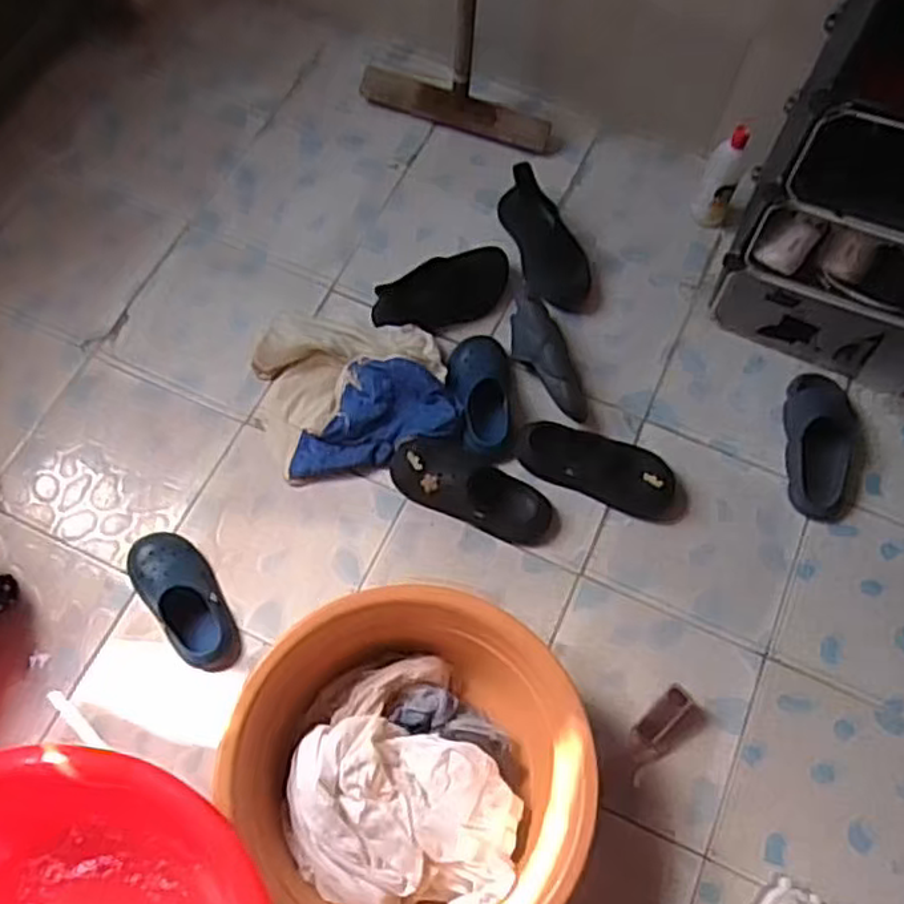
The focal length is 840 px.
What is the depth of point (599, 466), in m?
1.316
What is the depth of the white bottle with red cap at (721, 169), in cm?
151.4
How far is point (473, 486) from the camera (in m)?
1.288
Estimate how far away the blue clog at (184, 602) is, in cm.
124.6
